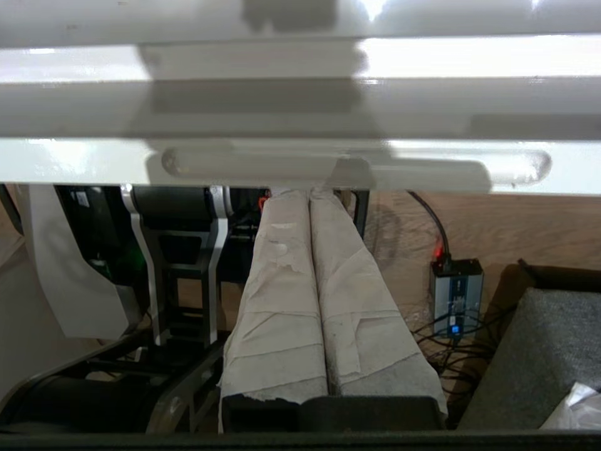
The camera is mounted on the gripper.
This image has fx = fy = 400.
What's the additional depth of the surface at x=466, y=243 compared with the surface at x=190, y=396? about 411 millimetres
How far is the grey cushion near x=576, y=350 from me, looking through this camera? about 692 millimetres
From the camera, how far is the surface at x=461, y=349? about 1045 millimetres
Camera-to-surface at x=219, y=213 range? about 599 millimetres
